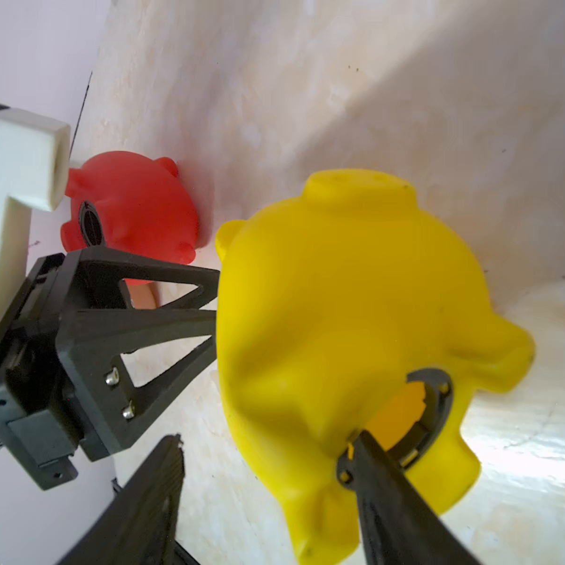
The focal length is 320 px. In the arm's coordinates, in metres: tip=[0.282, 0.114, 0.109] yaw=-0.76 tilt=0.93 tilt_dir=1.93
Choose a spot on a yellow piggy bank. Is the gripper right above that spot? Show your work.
Yellow piggy bank: pixel (303, 383)
Spot straight below the gripper: (267, 452)
Offset right in the image: about 0.011 m
Offset up in the image: about 0.023 m
Image right, in the arm's axes = (cos(yaw), sin(yaw)) = (cos(-0.76), sin(-0.76)) = (0.725, -0.689)
Image up, in the arm's axes = (-sin(yaw), cos(yaw)) = (0.689, 0.725)
Move = offset right * image right + offset up * image up = 0.011 * (0.725, -0.689) + 0.023 * (0.689, 0.725) = (0.024, 0.009) m
Target = tip + move = (0.282, 0.114) + (0.024, 0.009) = (0.306, 0.123) m
Distance to move = sqrt(0.024^2 + 0.009^2) = 0.026 m
Lined up (within 0.02 m)? 0.026 >= 0.02, so no
